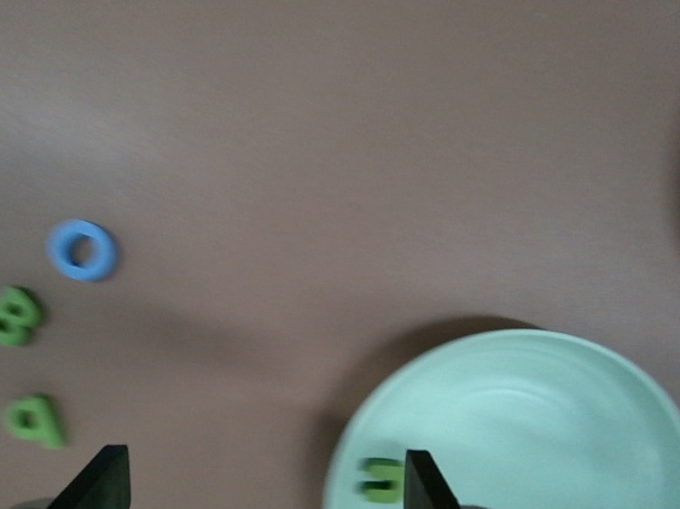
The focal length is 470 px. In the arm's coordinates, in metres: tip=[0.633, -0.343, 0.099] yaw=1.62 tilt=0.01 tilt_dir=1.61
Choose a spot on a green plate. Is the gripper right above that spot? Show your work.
Green plate: pixel (547, 431)
Spot straight below the gripper: (277, 388)
Offset right in the image ≈ 0.154 m
Offset up in the image ≈ -0.028 m
Image right, in the arm's axes = (cos(yaw), sin(yaw)) = (cos(1.62), sin(1.62)) = (-0.049, 0.999)
Image up, in the arm's axes = (-sin(yaw), cos(yaw)) = (-0.999, -0.049)
Move = offset right * image right + offset up * image up = 0.154 * (-0.049, 0.999) + (-0.028) * (-0.999, -0.049) = (0.020, 0.155) m
Target = tip + move = (0.633, -0.343) + (0.020, 0.155) = (0.653, -0.188) m
Distance to move = sqrt(0.020^2 + 0.155^2) = 0.156 m
Lined up (within 0.02 m)? 0.156 >= 0.02, so no
